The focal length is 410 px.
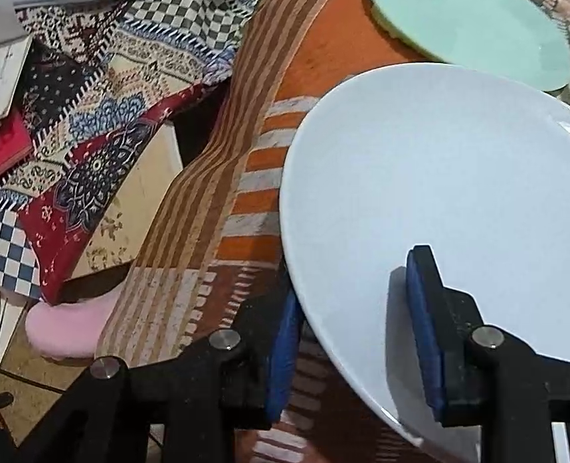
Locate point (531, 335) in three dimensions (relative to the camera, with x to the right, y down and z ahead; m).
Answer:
(0.082, 0.040, 0.120)

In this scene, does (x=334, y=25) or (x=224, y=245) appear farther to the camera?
(x=334, y=25)

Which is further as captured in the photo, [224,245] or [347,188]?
[224,245]

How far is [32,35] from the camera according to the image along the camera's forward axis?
42.5cm

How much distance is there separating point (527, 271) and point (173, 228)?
202mm

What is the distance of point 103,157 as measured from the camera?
0.316 metres

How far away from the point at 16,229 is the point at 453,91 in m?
0.373

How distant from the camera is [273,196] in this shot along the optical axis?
187 mm

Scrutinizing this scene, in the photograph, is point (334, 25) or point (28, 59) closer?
point (334, 25)

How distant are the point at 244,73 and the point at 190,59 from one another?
20.5cm

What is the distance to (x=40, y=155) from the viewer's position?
410 millimetres

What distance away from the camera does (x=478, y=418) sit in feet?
0.220

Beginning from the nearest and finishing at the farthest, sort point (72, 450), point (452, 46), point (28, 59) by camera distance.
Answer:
point (72, 450)
point (452, 46)
point (28, 59)

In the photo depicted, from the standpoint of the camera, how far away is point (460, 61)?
24.1cm

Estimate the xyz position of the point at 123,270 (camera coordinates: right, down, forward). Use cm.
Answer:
(-14.1, 3.8, 33.5)

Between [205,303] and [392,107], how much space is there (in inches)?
4.68

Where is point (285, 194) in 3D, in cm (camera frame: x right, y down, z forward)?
(0.0, -1.1, 11.9)

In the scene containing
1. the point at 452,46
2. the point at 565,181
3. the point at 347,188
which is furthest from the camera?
the point at 452,46

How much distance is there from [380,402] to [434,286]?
0.106ft

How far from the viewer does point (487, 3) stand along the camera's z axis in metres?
0.295

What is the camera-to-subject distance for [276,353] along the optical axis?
85 mm

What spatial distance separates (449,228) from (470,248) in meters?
0.011

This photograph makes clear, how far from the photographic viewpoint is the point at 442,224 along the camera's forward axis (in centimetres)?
14.0
